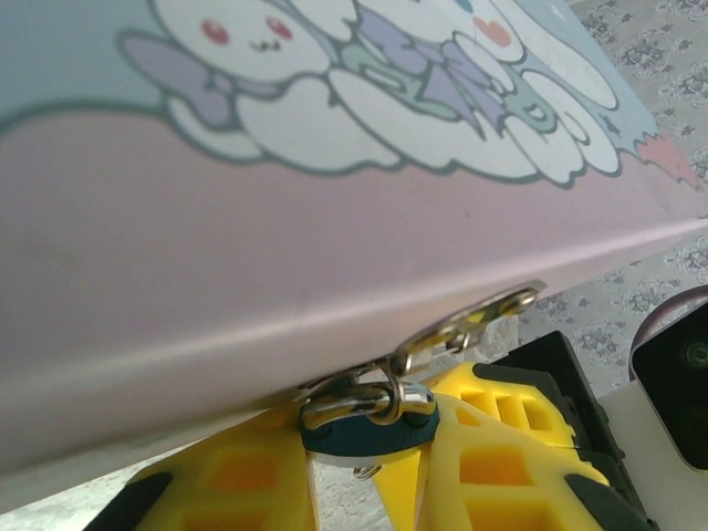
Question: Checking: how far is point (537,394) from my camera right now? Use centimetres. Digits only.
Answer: 14.2

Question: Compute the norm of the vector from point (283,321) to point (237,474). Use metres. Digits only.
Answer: 0.044

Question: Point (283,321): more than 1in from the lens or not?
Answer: yes

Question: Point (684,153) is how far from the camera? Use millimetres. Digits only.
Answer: 563

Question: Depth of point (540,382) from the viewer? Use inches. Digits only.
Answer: 5.8

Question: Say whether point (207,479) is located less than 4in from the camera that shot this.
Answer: yes

